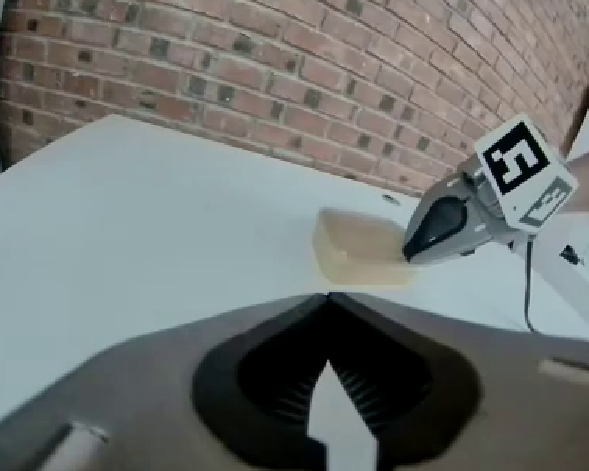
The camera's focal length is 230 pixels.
estimated 3D distance, the spot at pixel (285, 17) to the spot at pixel (195, 148) = 337 millimetres.
nearest pick (the spot at pixel (195, 148), the spot at pixel (326, 181)) = The spot at pixel (195, 148).
the spot at pixel (432, 25) camera distance = 375 millimetres.
the spot at pixel (412, 105) camera range = 517 millimetres.
straight-line distance the spot at pixel (326, 181) to the spot at pixel (365, 84) = 262 millimetres.
camera range to the spot at pixel (340, 206) = 482 millimetres.
